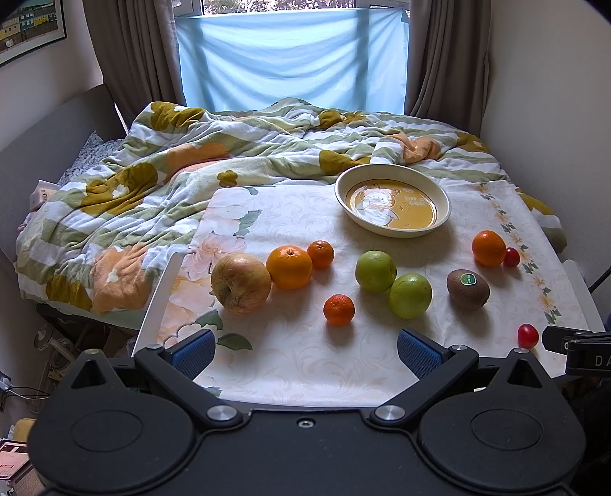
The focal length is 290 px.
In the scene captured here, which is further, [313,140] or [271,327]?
[313,140]

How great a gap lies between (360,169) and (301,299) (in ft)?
0.936

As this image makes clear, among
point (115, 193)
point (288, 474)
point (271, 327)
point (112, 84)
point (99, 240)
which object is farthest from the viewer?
point (112, 84)

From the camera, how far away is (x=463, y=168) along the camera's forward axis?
89.7 cm

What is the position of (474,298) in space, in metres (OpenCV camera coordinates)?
(0.205, 0.039, 0.302)

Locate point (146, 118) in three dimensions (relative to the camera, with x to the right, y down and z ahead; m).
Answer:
(-0.674, -0.628, 0.948)

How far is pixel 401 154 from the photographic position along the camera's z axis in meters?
0.894

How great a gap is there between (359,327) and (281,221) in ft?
0.709

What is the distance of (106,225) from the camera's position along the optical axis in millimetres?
742

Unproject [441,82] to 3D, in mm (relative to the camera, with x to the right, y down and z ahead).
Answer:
(707, -965, 1141)

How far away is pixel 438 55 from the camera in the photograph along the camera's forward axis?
1027 mm

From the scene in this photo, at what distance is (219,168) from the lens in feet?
2.769

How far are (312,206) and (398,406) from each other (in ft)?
1.413

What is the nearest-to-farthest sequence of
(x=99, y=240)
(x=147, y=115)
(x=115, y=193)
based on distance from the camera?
(x=99, y=240), (x=115, y=193), (x=147, y=115)

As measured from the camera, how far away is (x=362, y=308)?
13.32 inches

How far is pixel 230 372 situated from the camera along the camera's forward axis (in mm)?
288

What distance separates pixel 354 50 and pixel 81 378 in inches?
66.80

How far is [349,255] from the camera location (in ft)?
1.301

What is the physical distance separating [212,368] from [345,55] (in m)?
1.608

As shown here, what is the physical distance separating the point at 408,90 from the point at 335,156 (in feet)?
2.877

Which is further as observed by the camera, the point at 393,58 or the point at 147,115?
the point at 393,58

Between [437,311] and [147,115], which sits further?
[147,115]

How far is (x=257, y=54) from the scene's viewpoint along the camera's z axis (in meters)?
1.232
